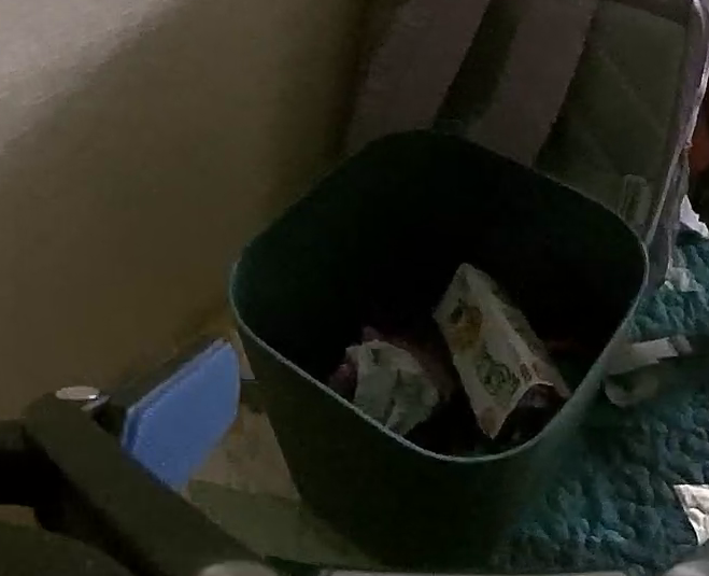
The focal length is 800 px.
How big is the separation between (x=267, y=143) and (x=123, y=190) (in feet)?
0.517

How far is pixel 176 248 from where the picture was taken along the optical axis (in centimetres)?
74.1

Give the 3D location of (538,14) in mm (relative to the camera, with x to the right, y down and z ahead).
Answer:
(139, -208, 582)

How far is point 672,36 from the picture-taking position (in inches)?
21.65

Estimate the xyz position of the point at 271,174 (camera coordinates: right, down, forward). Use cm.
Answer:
(-8.1, -10.8, 77.8)

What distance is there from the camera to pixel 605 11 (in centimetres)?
55.9

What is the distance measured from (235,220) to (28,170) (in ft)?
0.796

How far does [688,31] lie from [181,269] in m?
0.498

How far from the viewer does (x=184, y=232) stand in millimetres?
738

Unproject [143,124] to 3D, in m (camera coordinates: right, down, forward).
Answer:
(-0.173, -0.127, 0.633)

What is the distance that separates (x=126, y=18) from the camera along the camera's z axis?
1.839ft

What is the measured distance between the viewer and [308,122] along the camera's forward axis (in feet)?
2.534

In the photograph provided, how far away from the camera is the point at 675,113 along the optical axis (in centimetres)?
58.4

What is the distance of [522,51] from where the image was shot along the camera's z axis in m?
0.601

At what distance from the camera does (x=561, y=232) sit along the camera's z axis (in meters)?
0.543

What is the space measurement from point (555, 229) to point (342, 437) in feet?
0.673

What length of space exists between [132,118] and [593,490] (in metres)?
0.498

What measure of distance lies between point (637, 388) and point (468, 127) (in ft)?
0.968
